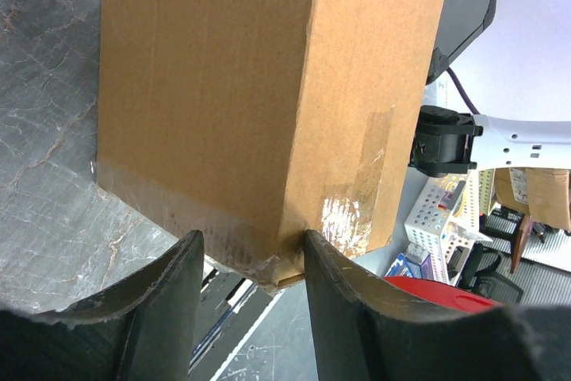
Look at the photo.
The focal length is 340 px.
Is the fingertip distance to the box at pixel 261,93 shorter than 3 centimeters? Reply YES or NO. NO
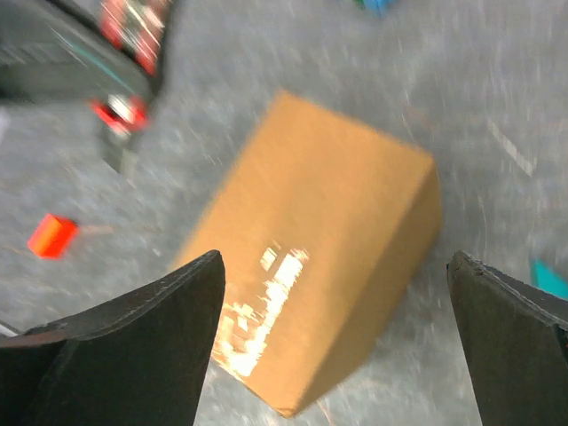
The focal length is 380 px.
Is the fingertip distance to the box at pixel 319,224 shorter than 4.5 centimeters? Reply YES or NO. NO
